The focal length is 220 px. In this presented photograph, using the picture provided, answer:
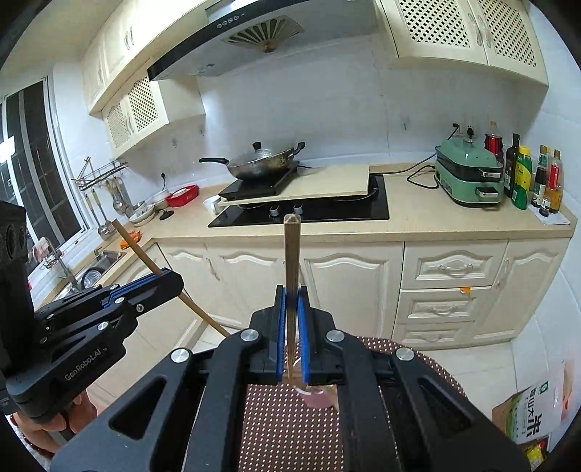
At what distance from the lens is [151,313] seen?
1042 millimetres

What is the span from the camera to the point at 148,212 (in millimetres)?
1342

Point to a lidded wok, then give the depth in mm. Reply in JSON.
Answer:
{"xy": [260, 162], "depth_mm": 859}

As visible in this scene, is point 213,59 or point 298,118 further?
point 298,118

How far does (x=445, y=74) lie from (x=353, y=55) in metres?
0.458

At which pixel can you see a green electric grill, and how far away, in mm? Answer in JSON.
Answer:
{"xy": [468, 178], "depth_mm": 557}

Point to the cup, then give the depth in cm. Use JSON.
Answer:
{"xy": [318, 398], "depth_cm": 29.3}

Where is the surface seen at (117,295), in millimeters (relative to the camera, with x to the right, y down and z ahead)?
(-113, 38, 111)

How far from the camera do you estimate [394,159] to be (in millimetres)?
1001

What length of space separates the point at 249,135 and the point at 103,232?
1215mm

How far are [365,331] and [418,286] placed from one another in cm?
37.5

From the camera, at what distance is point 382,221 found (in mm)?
673

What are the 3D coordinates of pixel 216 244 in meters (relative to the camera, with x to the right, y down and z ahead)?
(-0.309, 0.031, 0.920)

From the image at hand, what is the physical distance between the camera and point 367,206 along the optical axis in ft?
2.536

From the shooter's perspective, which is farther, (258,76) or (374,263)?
(258,76)

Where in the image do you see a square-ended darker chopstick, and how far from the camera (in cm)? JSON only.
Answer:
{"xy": [291, 254], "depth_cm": 9.9}

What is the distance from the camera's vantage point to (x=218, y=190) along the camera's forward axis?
143.7 centimetres

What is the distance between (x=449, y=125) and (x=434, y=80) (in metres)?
0.234

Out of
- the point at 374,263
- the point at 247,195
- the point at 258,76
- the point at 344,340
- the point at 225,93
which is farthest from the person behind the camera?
the point at 225,93

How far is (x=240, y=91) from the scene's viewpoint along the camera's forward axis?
3.438ft

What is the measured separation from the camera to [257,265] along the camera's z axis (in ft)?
2.986
